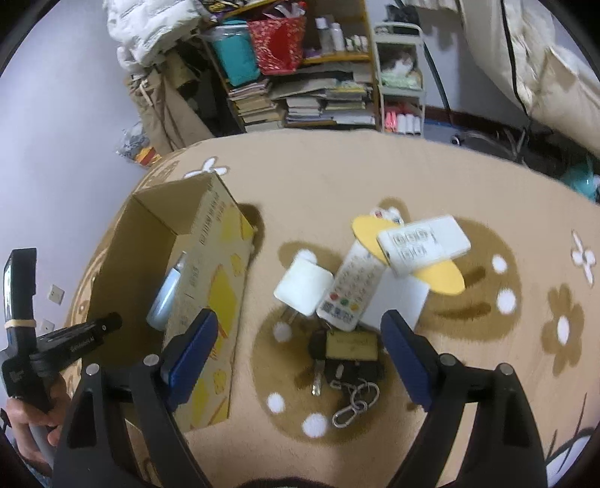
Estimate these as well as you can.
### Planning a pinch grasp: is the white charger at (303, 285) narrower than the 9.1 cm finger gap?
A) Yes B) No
A)

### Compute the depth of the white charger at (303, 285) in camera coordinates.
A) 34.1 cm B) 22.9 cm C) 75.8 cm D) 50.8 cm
B)

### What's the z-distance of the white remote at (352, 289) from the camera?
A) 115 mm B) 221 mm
B)

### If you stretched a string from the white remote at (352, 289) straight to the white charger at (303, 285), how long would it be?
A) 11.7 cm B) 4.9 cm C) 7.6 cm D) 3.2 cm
B)

